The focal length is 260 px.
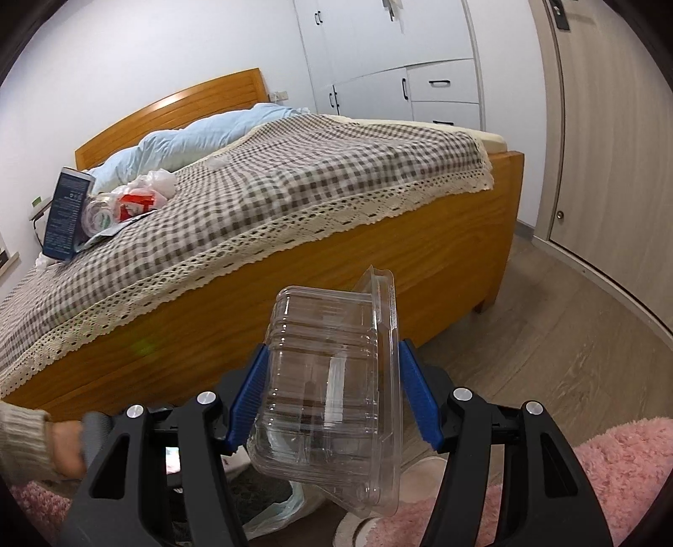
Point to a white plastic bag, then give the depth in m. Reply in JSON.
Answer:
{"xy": [157, 180], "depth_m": 0.370}

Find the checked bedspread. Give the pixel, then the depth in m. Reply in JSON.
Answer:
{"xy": [294, 177], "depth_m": 0.248}

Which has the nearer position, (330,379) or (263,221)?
(330,379)

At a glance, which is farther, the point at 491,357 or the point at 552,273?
the point at 552,273

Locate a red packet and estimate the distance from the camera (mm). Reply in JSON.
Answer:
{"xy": [137, 204], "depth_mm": 335}

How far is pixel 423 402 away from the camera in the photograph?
0.079 m

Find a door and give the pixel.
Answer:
(609,147)

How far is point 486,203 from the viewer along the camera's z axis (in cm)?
38.4

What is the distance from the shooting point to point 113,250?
198 millimetres

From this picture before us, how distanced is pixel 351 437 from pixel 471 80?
1.198 meters

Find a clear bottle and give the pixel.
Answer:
(98, 214)

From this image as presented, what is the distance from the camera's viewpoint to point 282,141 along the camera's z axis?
21.58 inches

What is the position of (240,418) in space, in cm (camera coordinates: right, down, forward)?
(-3.1, 4.5, 7.1)

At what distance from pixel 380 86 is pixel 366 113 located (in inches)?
10.68

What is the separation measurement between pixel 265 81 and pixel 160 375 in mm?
2368

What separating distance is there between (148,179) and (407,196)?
448 millimetres

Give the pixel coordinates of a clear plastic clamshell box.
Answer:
[332, 404]

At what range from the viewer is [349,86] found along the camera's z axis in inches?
56.96

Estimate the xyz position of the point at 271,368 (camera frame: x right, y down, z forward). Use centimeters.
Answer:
(-2.9, 4.1, 11.0)

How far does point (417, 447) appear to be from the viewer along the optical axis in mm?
388

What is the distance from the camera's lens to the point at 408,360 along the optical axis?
3.85 inches

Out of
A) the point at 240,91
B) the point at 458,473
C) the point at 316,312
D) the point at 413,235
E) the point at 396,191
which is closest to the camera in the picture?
the point at 458,473

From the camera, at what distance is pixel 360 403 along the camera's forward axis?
0.326 ft
